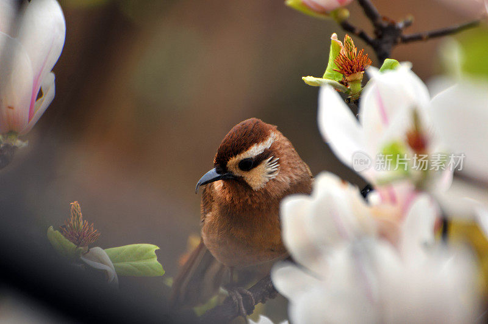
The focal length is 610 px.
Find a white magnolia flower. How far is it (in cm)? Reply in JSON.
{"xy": [387, 131], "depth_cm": 27.7}
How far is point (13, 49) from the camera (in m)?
0.407
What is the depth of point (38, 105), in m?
0.408
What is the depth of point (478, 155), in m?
0.261
